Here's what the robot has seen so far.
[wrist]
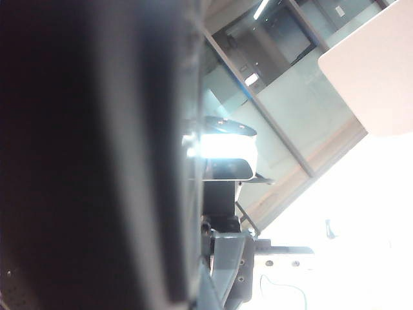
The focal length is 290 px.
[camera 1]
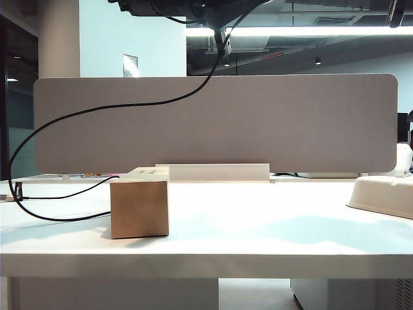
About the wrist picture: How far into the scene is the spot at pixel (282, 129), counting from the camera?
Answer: 327.6 cm
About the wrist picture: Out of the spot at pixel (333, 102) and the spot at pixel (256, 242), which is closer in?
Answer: the spot at pixel (256, 242)
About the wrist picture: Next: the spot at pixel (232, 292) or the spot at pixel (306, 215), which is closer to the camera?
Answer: the spot at pixel (232, 292)
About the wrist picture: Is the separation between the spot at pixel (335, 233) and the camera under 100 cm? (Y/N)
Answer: Y
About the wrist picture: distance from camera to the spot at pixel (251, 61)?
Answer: 323.7 cm
